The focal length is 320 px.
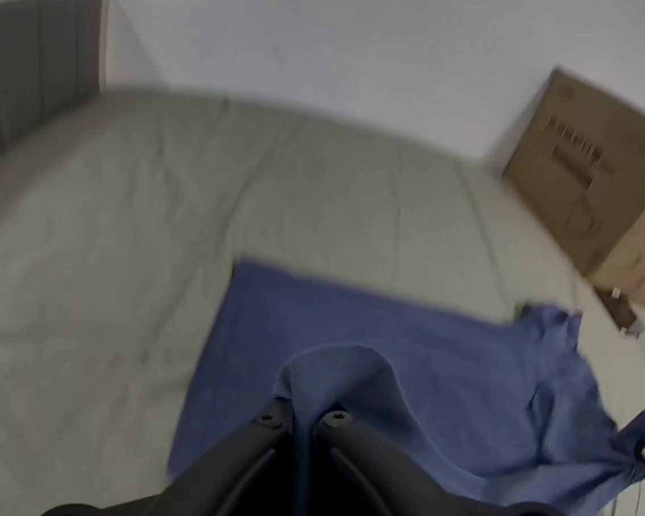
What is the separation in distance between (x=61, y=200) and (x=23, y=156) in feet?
0.799

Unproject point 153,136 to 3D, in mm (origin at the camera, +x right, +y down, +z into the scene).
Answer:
(-369, -272, 619)

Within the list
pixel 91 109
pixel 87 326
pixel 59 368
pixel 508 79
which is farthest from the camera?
pixel 508 79

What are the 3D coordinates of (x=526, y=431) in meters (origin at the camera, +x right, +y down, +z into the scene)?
(0.270, 0.223, 0.331)

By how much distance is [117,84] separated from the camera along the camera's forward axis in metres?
0.868

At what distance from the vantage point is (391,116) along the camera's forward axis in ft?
3.394

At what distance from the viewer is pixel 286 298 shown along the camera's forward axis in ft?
1.265

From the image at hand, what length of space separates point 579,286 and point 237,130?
37.47 inches

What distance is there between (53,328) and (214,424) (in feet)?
0.676

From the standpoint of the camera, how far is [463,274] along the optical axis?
1.758 feet

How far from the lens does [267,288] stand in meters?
0.391

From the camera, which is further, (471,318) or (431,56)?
(431,56)

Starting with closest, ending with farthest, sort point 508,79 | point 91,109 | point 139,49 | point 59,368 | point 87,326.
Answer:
1. point 59,368
2. point 87,326
3. point 91,109
4. point 139,49
5. point 508,79

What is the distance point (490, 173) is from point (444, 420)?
1008 mm

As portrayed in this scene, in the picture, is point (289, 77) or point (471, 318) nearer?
point (471, 318)

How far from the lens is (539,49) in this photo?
829 mm

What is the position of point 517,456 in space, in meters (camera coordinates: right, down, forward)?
(0.243, 0.239, 0.302)

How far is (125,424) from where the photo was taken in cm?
22.8

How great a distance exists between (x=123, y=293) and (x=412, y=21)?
1048mm

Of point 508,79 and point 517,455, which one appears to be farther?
point 508,79

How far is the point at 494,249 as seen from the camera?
2.115 feet

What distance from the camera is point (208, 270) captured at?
38.8 cm

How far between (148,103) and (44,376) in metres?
0.805
